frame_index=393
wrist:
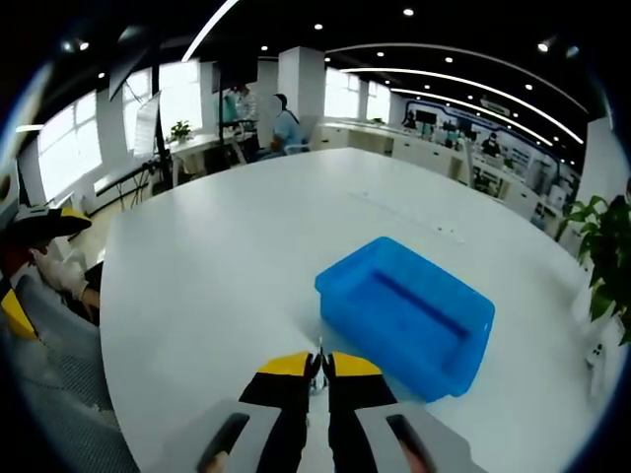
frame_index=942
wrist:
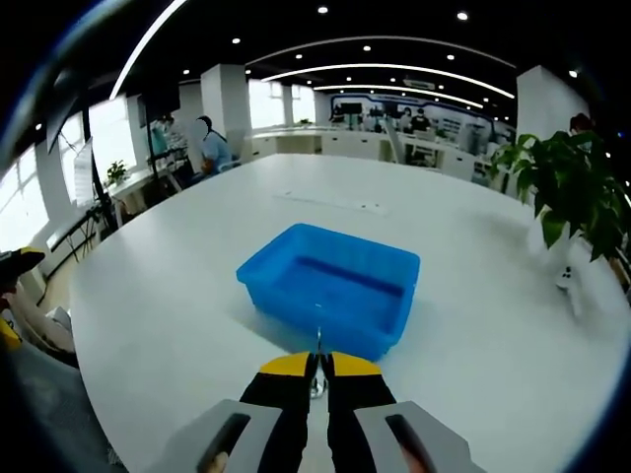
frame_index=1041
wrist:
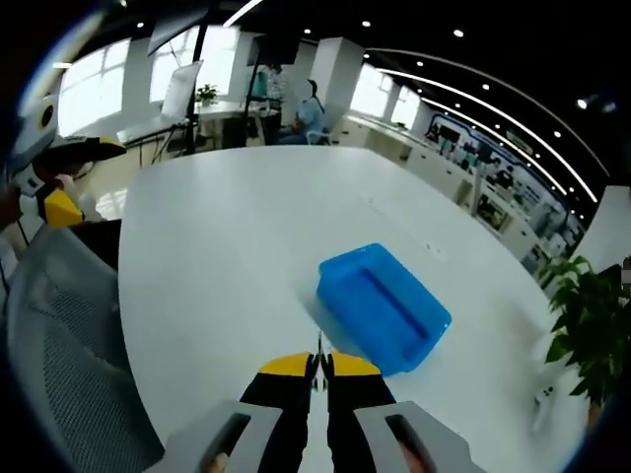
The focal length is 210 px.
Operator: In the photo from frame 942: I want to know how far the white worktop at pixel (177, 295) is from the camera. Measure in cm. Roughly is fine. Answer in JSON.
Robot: {"result_cm": 25}
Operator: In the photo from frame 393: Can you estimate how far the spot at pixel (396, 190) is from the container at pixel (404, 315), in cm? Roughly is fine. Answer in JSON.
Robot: {"result_cm": 42}
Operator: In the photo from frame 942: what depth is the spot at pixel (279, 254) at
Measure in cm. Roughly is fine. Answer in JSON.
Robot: {"result_cm": 26}
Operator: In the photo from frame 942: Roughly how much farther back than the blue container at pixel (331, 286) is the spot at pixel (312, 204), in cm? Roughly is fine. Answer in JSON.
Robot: {"result_cm": 21}
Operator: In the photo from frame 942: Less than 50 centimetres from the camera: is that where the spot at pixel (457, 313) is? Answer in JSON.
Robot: {"result": true}
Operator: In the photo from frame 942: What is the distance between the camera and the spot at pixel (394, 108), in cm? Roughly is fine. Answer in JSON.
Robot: {"result_cm": 400}
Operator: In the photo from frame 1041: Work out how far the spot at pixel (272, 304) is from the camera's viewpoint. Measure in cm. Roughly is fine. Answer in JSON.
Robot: {"result_cm": 26}
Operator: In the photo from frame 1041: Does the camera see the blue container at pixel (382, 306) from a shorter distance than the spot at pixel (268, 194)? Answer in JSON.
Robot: {"result": true}
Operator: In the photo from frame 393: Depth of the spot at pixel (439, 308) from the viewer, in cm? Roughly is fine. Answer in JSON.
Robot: {"result_cm": 22}
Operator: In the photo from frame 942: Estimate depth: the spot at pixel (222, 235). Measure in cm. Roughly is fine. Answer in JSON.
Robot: {"result_cm": 38}
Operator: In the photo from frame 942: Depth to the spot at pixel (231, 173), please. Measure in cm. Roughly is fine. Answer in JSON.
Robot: {"result_cm": 80}
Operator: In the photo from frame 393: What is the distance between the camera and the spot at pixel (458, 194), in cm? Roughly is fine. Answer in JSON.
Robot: {"result_cm": 59}
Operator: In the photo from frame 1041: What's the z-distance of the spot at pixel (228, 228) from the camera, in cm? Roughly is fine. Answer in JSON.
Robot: {"result_cm": 35}
